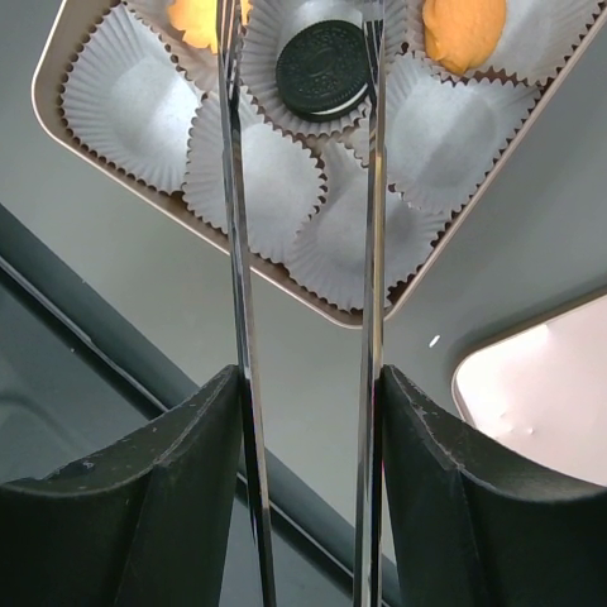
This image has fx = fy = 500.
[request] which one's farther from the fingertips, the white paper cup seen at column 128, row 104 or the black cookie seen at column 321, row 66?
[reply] the white paper cup
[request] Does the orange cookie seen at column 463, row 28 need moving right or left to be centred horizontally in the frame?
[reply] left
